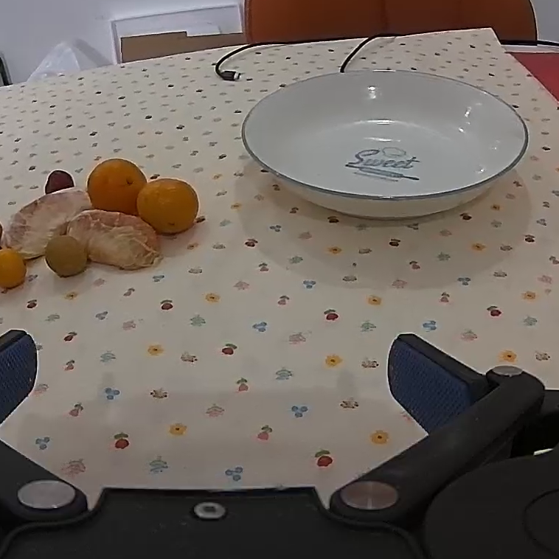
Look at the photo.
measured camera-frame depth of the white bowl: 41.7 cm
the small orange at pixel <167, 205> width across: 4.0 cm
